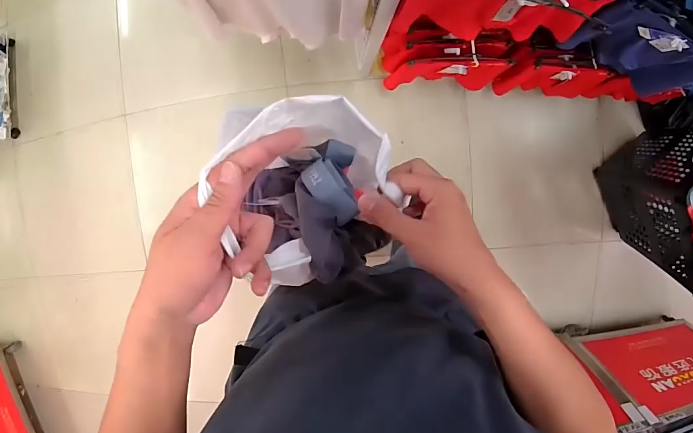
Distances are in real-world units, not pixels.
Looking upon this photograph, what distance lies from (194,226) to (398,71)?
866 millimetres

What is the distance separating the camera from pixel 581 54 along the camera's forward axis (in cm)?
88.4

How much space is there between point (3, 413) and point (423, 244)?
1.922 meters

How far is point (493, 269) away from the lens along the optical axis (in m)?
0.320

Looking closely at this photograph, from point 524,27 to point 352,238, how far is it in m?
0.551

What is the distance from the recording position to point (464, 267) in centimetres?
31.8

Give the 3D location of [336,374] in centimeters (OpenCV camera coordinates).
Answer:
(-0.5, 11.7, 28.9)

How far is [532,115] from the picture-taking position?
4.270ft

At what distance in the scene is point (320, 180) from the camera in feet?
1.320

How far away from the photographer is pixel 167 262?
244 millimetres

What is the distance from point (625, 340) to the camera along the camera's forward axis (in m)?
1.234

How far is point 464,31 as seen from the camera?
26.98 inches

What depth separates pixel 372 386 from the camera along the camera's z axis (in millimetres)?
269

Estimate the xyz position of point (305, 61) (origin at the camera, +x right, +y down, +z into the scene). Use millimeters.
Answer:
(-114, -504, 1249)

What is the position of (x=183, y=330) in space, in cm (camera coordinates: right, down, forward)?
(-12.0, 8.5, 27.7)
